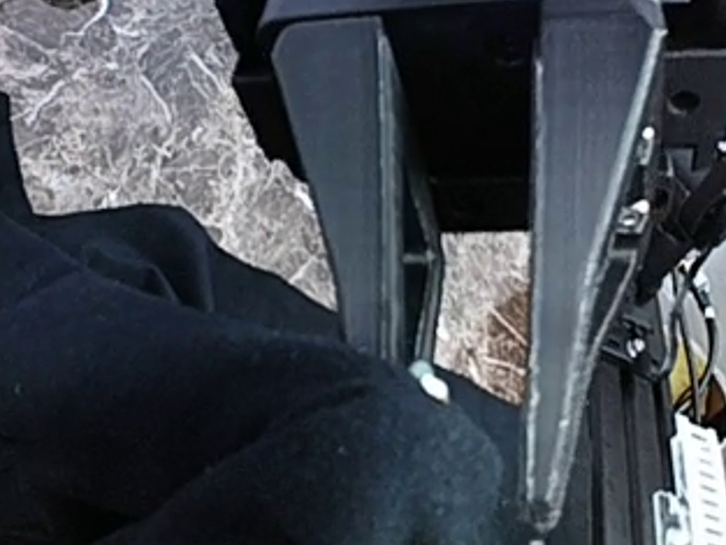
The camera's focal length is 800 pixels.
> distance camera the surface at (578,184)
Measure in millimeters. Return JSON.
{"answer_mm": 112}
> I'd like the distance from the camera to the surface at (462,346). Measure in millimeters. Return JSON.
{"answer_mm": 457}
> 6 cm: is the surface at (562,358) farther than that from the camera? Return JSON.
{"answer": true}
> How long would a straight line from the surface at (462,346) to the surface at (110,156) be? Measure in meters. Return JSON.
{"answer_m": 0.227}
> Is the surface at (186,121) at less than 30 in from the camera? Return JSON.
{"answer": true}
